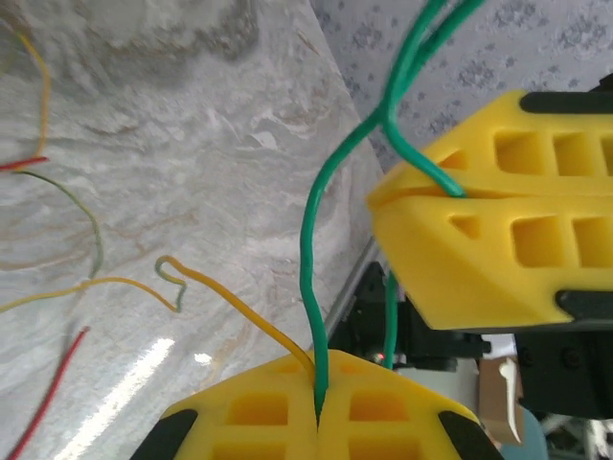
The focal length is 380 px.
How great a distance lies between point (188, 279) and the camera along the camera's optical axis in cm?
29.7

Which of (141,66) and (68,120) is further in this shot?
(141,66)

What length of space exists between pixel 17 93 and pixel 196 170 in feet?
0.42

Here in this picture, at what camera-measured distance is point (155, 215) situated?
283 millimetres

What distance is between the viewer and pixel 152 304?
0.886 ft

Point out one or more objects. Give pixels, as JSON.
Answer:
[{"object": "green cable", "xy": [308, 231]}, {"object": "yellow cable", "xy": [240, 307]}]

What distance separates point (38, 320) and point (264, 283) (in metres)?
0.19

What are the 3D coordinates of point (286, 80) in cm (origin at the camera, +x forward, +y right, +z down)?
(44.5, -2.9, -17.7)

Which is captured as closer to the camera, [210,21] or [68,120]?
[68,120]

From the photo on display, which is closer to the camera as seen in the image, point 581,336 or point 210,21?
point 581,336

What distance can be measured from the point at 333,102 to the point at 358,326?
1.001 ft

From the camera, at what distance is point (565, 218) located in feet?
0.24

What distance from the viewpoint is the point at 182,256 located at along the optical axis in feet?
0.97

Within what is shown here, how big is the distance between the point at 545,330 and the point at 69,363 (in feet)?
0.82

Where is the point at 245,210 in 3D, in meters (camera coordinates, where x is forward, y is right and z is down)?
(0.358, -0.062, -0.019)

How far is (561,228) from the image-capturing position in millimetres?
73

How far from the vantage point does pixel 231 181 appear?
34.9 centimetres

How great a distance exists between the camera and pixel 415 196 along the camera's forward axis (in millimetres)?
74
